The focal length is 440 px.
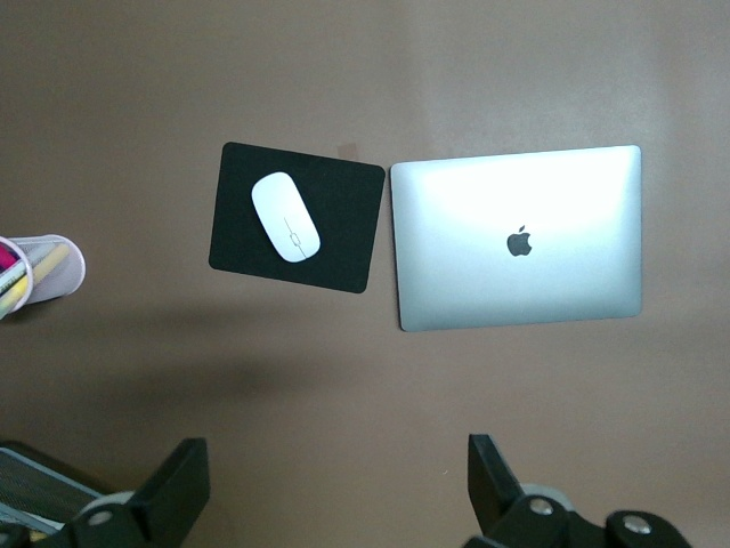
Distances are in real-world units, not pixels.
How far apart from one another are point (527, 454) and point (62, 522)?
62.8cm

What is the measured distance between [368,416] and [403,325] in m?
0.132

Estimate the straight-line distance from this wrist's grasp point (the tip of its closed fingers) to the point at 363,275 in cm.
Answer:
40.6

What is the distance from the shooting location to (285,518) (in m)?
0.612

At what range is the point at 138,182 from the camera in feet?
1.838

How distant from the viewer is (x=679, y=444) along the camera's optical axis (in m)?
0.578

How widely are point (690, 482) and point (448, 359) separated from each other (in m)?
0.365

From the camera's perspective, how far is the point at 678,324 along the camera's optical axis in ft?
1.831

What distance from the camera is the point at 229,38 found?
0.535 meters

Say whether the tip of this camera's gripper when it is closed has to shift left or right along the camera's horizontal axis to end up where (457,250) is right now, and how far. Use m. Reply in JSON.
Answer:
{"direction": "right", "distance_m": 0.122}

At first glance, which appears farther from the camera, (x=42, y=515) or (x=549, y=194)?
(x=42, y=515)

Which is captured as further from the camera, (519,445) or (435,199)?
(519,445)

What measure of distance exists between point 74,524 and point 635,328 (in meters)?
0.615

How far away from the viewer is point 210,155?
553 millimetres

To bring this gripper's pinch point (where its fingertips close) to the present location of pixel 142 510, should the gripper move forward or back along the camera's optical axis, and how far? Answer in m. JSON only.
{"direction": "back", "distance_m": 0.052}

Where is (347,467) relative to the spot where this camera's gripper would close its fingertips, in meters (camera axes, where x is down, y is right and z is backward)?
(0.194, -0.019, -0.435)

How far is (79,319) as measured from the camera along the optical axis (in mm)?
586

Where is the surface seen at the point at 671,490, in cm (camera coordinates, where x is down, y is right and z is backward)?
(28.3, 40.5, -58.6)

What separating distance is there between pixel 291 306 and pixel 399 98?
0.292 metres

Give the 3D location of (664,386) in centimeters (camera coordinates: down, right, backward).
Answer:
(14.0, 38.4, -56.9)

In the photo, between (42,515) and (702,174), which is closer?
(702,174)

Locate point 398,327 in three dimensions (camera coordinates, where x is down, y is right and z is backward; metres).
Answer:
(0.062, 0.039, -0.572)

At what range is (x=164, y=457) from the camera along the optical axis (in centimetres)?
60.7

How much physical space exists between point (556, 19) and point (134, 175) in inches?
21.70

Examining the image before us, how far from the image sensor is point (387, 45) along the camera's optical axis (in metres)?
0.529
